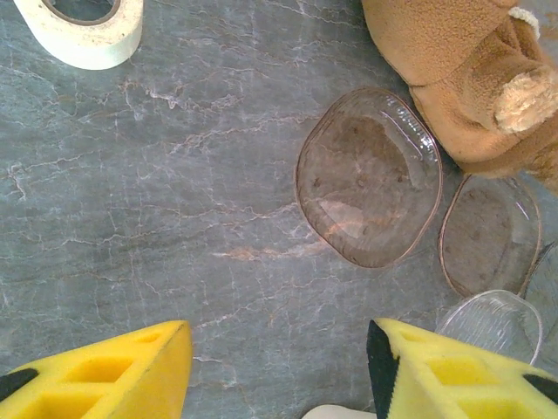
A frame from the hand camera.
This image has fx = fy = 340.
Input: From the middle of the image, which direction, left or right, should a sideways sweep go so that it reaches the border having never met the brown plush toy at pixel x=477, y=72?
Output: left
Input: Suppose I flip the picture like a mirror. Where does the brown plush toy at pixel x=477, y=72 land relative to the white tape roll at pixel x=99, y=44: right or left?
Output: left
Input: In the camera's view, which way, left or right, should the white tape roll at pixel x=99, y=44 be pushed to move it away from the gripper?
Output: left
